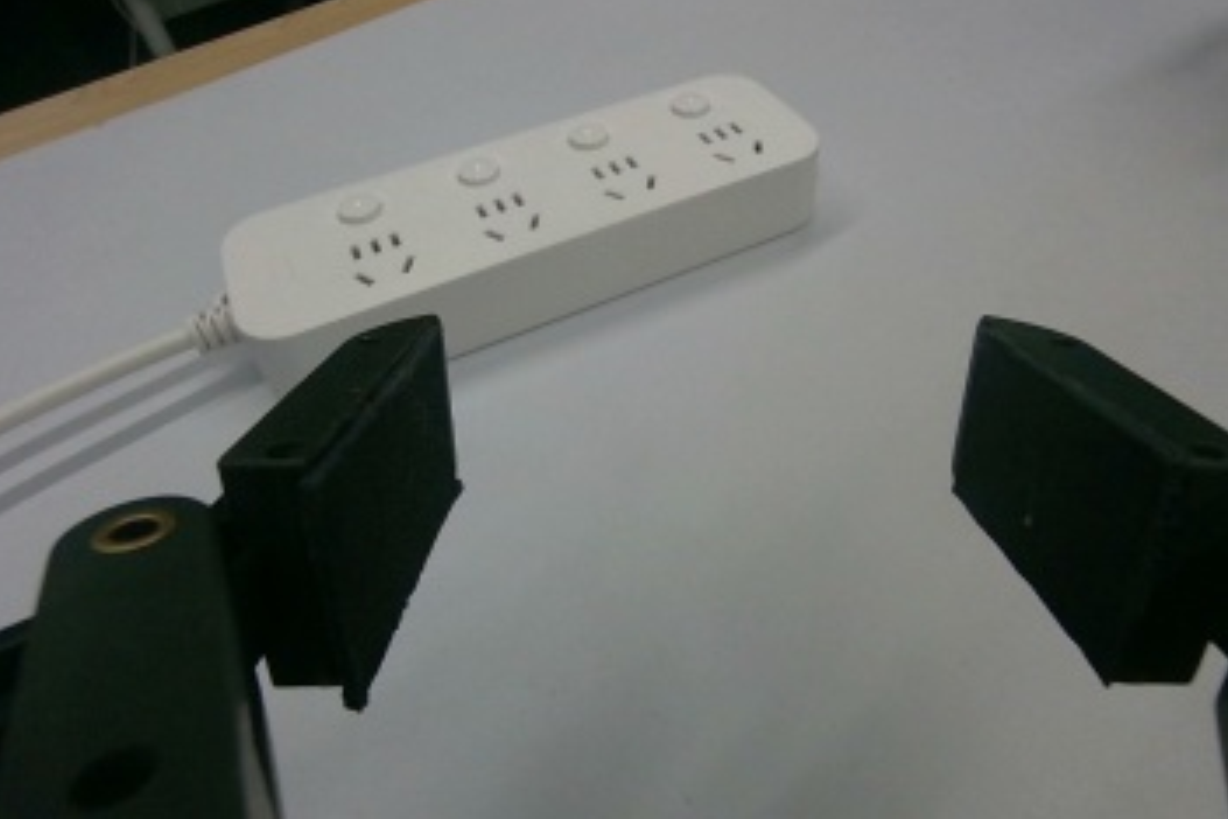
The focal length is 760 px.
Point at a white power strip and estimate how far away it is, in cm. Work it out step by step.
Position in the image: (509, 232)
Edges: (237, 320), (816, 144)
Apparent size = √((816 - 237)² + (320 - 144)²) = 605 px
True size ≈ 19.7 cm
Distance from the camera = focal length · true size / apparent size = 760 · 19.7 / 605 = 24.7 cm
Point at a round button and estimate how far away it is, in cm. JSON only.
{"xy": [358, 211], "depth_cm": 24.9}
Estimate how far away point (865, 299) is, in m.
0.260
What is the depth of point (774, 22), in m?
0.402
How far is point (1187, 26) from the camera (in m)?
0.375
